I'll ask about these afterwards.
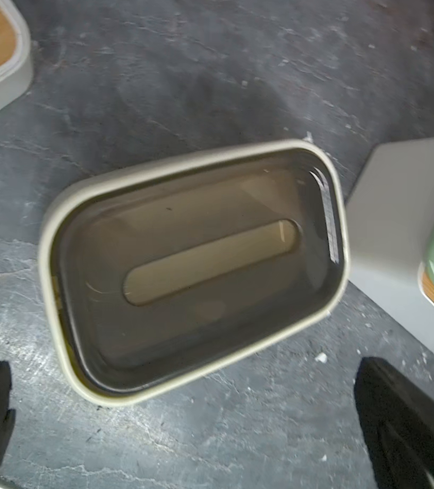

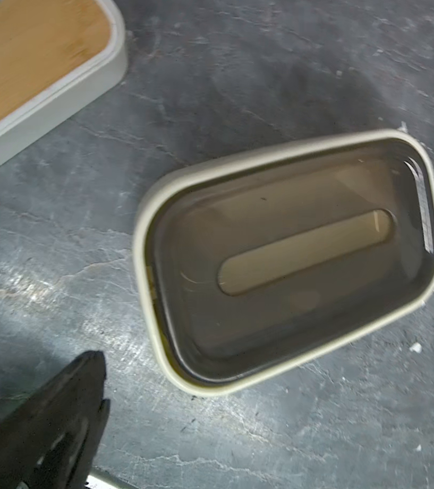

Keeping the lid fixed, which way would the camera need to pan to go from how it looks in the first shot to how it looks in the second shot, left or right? Left
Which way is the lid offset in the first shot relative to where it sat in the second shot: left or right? Left
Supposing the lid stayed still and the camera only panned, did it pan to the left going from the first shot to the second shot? Yes
